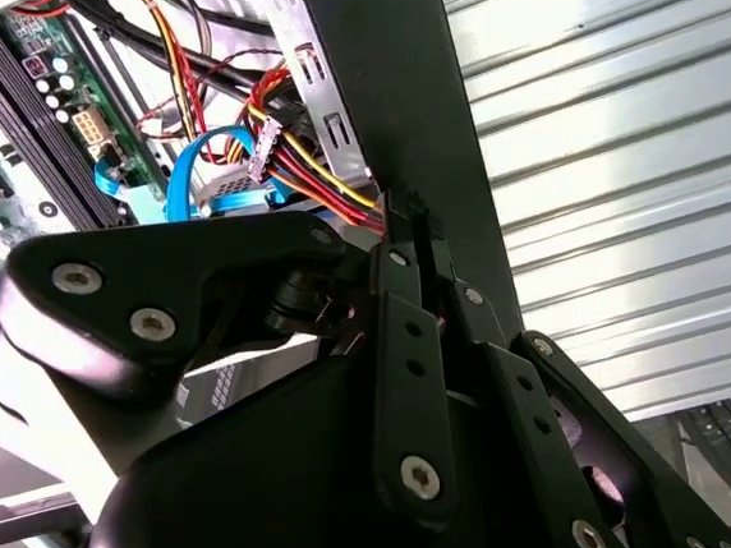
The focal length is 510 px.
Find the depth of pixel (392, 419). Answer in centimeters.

7.1 centimeters

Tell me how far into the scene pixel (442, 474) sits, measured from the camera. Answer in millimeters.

67 millimeters

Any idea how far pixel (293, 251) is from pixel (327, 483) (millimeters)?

51 millimeters

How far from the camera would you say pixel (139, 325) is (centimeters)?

7.0 centimeters

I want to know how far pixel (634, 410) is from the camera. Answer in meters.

0.481 meters

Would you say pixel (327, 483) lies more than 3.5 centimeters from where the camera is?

yes

